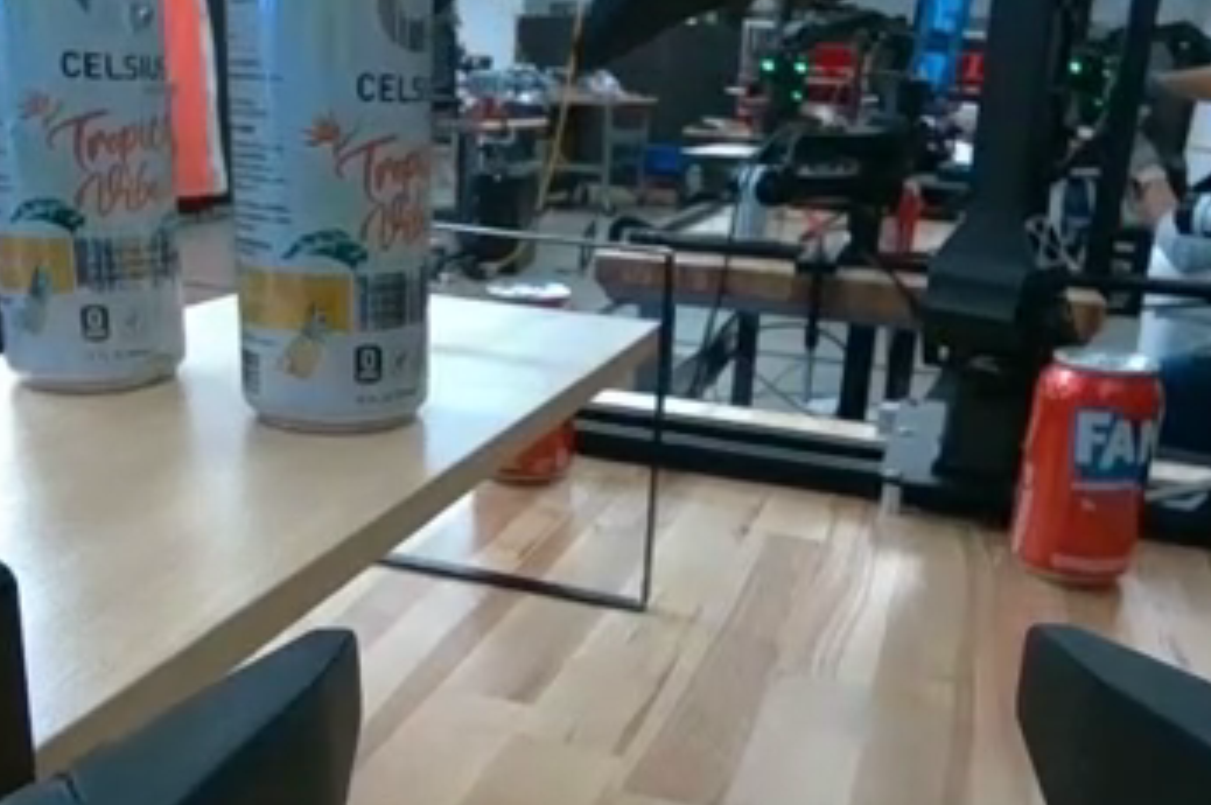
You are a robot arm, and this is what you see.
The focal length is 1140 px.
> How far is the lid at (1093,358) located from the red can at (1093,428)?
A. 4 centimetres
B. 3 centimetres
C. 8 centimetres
A
